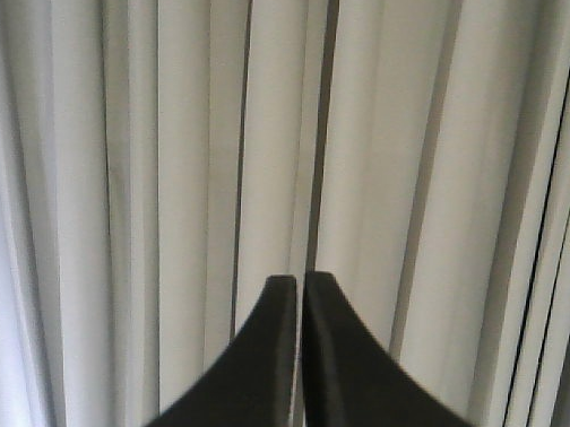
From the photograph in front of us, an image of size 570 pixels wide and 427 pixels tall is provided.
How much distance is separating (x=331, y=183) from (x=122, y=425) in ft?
1.731

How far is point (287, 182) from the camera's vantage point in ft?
2.515

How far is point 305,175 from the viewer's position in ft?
2.604

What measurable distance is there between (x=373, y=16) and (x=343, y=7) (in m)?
0.042

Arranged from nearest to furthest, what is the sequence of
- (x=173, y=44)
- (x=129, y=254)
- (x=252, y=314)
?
(x=252, y=314) → (x=173, y=44) → (x=129, y=254)

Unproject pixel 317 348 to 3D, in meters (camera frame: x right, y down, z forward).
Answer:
(0.005, 0.021, 0.090)

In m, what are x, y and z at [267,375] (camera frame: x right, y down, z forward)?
(-0.002, 0.022, 0.079)

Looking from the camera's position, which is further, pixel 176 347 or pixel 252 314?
pixel 176 347

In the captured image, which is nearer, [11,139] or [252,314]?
[252,314]

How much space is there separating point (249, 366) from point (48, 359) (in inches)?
33.98

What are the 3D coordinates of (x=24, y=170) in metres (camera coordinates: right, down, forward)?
(-0.346, -0.059, 0.757)

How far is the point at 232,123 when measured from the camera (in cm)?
76.8

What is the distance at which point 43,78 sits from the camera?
72.4 centimetres

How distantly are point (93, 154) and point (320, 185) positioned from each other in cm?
30.8

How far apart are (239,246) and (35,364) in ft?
1.104

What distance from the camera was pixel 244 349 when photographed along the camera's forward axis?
87mm

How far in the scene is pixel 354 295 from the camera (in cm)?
83.0

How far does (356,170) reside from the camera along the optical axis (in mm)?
741

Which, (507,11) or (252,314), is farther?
(507,11)

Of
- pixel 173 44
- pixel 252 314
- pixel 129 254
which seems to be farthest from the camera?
pixel 129 254

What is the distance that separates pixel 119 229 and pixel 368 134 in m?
0.377

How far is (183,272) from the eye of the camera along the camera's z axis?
0.782 metres

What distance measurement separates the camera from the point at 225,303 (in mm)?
856
